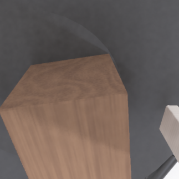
> The cube near <70, 123> further away than the spot at <157, 45>?
A: No
B: Yes
A
> Estimate depth: the plate near <38, 20>.
A: 0.260 m
B: 0.183 m
C: 0.090 m
D: 0.129 m
C
> How far back from the lens is the spot at <146, 175>?
A: 0.138 m
B: 0.275 m
C: 0.195 m
D: 0.097 m
A
> Is it the case that the spot at <19, 169> lies farther from the camera than the spot at <47, 27>?
A: Yes
B: No
A
> How far is it from the plate near <38, 20> over to the cube near <70, 123>?
A: 0.089 m
B: 0.059 m
B
